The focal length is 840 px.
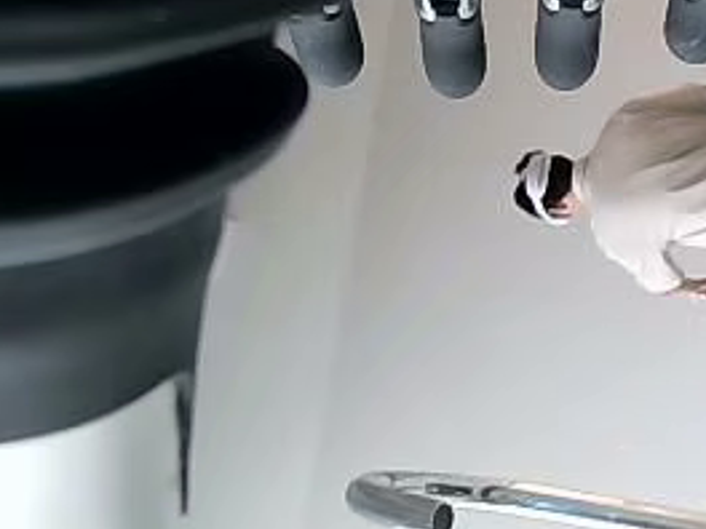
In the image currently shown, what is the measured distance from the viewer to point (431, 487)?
1.897 ft

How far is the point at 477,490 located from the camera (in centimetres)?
60.5

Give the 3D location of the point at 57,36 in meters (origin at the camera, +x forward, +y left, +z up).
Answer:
(0.050, 0.016, 0.013)

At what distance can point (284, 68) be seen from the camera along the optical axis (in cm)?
6.7

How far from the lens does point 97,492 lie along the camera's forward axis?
0.07 meters

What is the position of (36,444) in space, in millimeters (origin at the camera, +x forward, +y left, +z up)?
(65, 22, -12)

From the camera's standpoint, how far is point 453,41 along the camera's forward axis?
18.2 centimetres

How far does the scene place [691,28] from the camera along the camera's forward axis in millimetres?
163

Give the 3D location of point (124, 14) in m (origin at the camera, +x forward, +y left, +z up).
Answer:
(0.051, 0.013, 0.015)

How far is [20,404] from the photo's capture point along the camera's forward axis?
0.204 ft

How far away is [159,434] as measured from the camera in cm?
7.1

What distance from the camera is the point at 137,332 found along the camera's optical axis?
2.49 inches
